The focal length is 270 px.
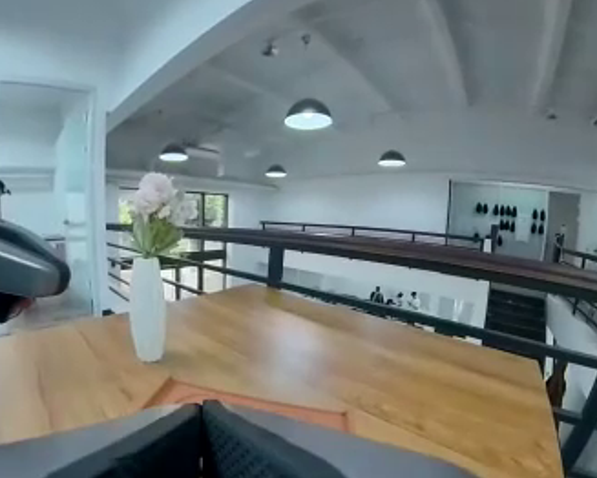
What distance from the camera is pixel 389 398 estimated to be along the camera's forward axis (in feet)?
1.564

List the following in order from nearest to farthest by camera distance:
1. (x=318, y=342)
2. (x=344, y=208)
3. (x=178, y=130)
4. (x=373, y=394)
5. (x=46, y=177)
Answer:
(x=373, y=394)
(x=318, y=342)
(x=46, y=177)
(x=178, y=130)
(x=344, y=208)

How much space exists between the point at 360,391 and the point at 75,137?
3880 millimetres

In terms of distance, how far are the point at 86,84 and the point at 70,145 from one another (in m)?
0.925

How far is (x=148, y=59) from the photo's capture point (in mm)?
2050

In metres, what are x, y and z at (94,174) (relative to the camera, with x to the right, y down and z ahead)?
(-2.223, -0.806, 2.498)

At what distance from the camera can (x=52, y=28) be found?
5.991 feet

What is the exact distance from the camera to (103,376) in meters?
0.388

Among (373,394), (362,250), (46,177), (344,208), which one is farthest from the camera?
(344,208)

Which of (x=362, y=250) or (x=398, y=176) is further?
(x=398, y=176)

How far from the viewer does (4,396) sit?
0.784ft

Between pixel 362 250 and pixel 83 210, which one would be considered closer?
pixel 362 250

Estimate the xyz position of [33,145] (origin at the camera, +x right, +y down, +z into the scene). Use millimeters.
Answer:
(-3703, -1555, 2732)

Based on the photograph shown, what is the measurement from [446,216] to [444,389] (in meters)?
7.117

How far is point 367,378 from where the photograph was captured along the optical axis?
1.776 feet

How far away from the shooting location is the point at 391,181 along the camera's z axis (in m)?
7.146

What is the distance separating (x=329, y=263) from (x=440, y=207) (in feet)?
9.859

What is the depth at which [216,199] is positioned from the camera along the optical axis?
6726mm

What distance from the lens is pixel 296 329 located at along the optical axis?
758 mm

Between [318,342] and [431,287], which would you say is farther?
[431,287]

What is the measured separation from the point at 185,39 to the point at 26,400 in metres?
2.343

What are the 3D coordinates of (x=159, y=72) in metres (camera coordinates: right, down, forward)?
(-1.077, -1.486, 1.995)

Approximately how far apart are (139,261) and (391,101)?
689.7 cm
